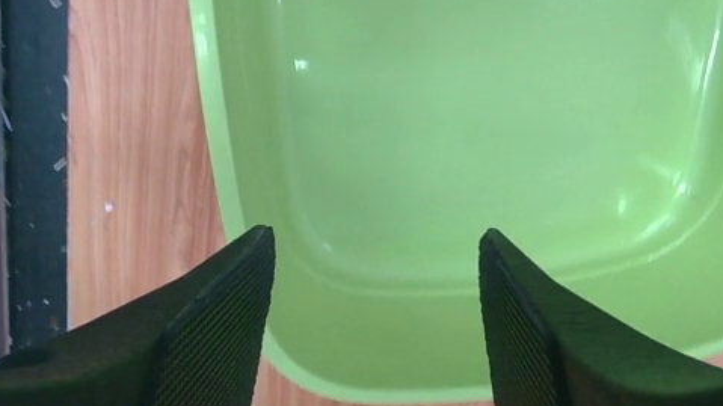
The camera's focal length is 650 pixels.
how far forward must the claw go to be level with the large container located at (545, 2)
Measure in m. 0.188 m in the pointing direction.
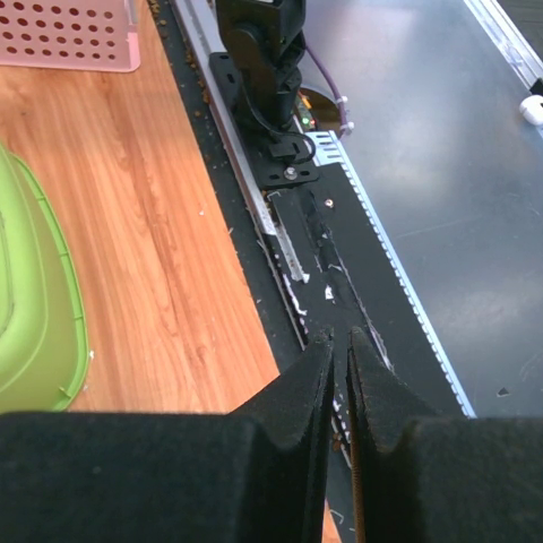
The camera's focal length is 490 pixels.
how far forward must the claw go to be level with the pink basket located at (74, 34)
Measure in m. 0.356 m in the pointing direction.
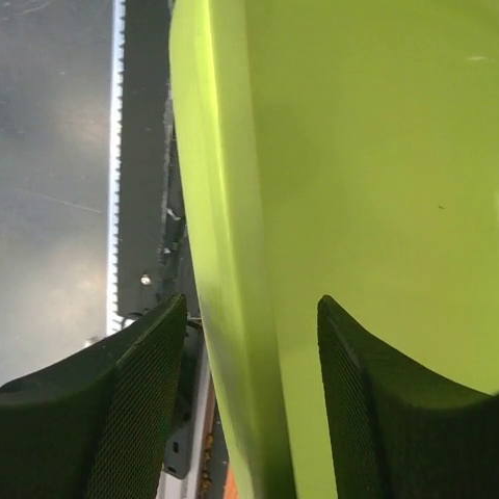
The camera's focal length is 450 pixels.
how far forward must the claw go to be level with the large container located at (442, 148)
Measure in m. 0.117 m in the pointing direction.
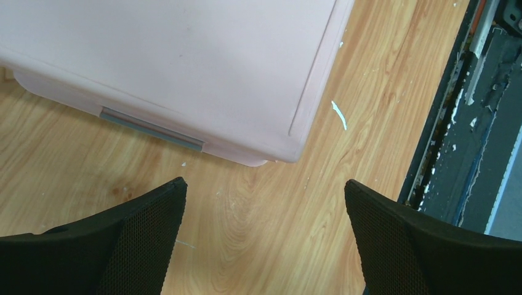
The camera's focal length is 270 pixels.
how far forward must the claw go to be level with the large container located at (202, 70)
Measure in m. 0.049 m in the pointing direction.
